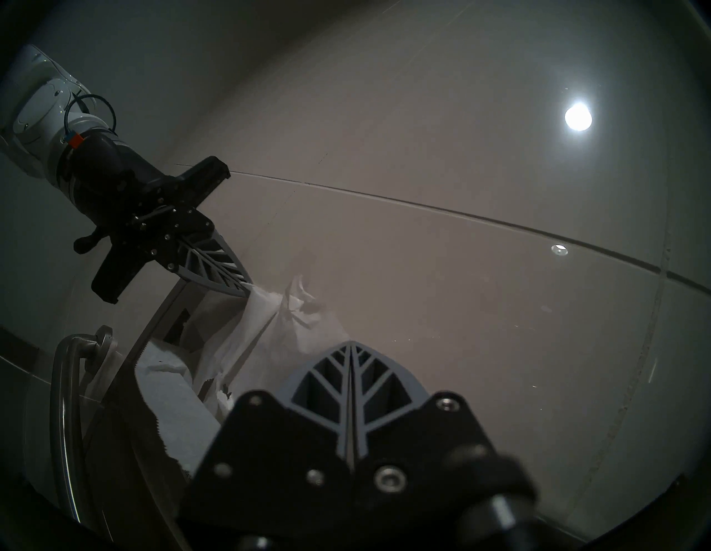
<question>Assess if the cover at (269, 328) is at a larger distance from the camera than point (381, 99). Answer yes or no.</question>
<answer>No</answer>
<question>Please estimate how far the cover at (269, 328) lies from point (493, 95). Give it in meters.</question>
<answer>Roughly 0.274 meters</answer>
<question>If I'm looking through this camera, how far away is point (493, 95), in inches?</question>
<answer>Roughly 8.4 inches</answer>
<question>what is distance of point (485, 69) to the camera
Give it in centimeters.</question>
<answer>Roughly 24.2 centimeters</answer>
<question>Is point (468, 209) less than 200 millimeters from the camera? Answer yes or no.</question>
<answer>Yes</answer>
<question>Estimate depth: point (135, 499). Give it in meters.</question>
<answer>Roughly 0.175 meters</answer>
